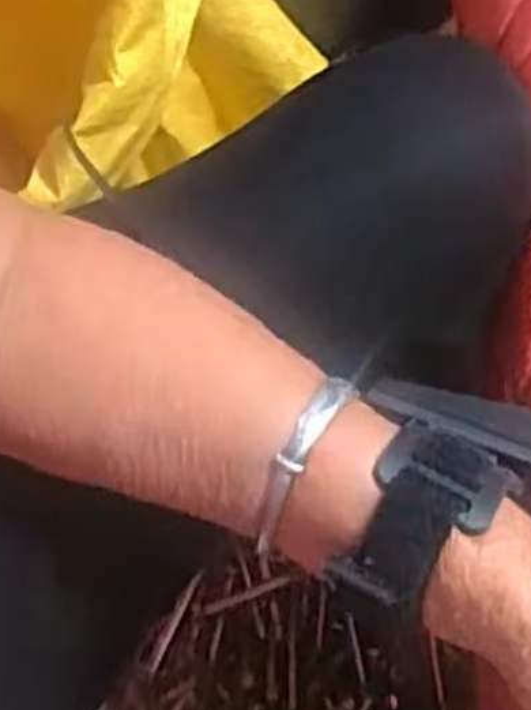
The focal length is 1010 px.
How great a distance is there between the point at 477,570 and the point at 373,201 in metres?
0.164

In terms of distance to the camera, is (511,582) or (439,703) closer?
(511,582)

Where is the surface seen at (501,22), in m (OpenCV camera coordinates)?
(0.105, -0.148, 0.429)

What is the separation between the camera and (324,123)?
383 millimetres

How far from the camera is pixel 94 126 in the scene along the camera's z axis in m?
0.462

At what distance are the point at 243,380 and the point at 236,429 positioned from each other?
0.049 feet

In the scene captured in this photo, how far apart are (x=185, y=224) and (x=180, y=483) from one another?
0.403 ft

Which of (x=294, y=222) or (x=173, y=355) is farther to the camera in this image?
(x=294, y=222)

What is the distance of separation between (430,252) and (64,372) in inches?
6.24

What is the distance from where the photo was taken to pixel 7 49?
642 millimetres

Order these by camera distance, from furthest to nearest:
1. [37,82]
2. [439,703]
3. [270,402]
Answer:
[439,703]
[37,82]
[270,402]

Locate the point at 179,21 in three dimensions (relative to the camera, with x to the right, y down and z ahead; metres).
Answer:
(-0.044, -0.165, 0.489)

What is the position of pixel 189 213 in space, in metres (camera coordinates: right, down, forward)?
(-0.030, -0.057, 0.407)

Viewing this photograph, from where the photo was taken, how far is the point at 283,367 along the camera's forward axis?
32.1 cm

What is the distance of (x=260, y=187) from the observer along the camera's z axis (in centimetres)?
40.0

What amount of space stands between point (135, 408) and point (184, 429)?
0.053 feet

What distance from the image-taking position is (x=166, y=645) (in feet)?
2.479

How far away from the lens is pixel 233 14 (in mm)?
518

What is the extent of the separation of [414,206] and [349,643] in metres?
0.421

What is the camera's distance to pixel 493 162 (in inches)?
15.09

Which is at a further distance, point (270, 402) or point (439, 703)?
point (439, 703)

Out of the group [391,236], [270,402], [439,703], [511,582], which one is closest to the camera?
[511,582]

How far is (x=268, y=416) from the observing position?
1.025ft
